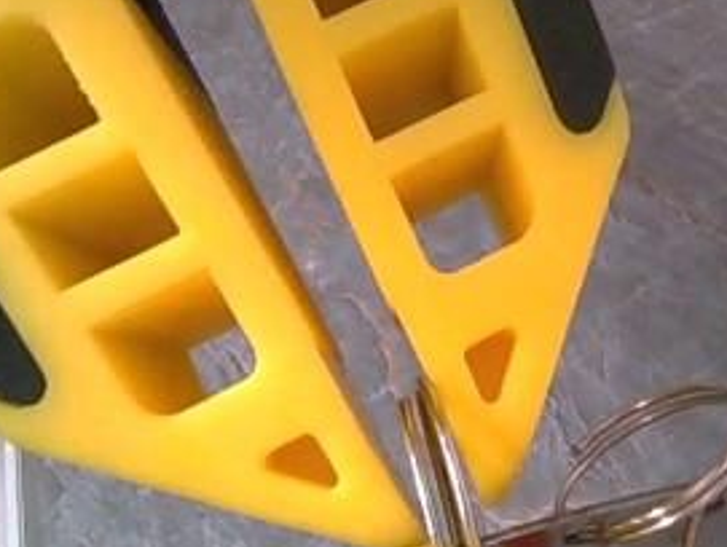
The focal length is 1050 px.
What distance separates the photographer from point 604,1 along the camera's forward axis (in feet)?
1.32

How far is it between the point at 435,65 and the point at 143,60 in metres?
0.03

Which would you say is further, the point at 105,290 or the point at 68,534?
the point at 68,534

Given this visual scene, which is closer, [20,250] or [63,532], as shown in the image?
[20,250]

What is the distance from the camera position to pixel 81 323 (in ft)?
0.29

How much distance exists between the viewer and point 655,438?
292 millimetres

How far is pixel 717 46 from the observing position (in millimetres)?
375

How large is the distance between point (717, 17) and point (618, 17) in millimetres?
38

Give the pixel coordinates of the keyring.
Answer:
[449, 518]

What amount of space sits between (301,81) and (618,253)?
0.26 metres

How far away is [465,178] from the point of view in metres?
0.10

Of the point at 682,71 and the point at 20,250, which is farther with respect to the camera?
the point at 682,71

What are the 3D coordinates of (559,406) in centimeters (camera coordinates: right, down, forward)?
(5.7, 3.9, 30.4)

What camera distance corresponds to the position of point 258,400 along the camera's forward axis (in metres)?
0.09

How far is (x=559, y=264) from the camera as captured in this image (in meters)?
0.09

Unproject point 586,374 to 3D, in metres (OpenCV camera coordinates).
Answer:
(0.066, 0.030, 0.308)

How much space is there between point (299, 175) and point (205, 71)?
0.248 feet

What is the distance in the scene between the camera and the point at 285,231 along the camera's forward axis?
14.43 inches
